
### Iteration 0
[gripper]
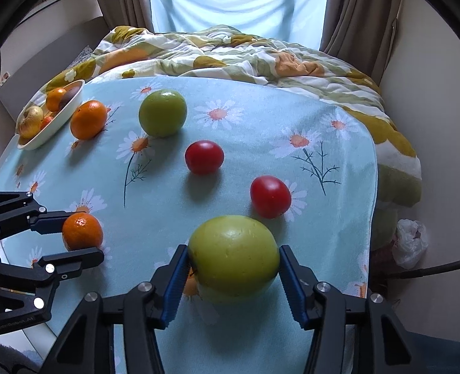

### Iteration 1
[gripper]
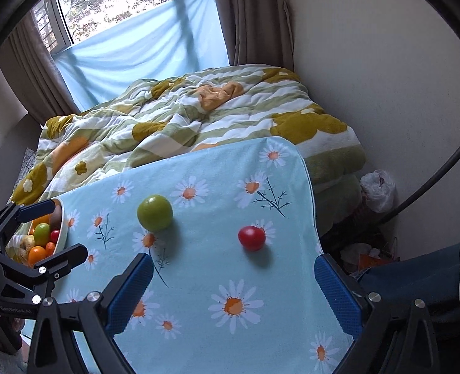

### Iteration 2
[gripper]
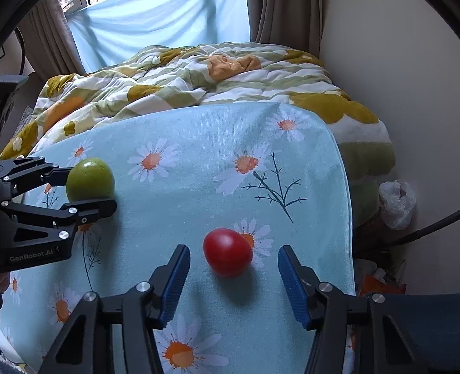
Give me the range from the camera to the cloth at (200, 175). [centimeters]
about 17.5 centimeters
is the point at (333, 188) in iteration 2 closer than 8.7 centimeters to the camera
no
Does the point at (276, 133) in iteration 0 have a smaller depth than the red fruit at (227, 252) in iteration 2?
no
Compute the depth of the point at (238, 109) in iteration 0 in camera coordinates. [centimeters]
about 22.3 centimeters
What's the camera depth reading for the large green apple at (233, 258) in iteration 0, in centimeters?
about 8.9 centimeters
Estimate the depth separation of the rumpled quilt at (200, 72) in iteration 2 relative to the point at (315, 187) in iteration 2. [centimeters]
about 43.2 centimeters
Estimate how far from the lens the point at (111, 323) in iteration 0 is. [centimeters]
about 5.6 centimeters
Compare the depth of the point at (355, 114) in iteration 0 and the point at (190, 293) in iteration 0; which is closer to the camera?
the point at (190, 293) in iteration 0
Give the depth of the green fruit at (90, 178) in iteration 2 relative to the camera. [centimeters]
about 13.1 centimeters
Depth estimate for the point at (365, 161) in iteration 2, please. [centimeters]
about 31.1 centimeters
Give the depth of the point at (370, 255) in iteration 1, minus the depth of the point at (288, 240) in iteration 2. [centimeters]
36.1 centimeters
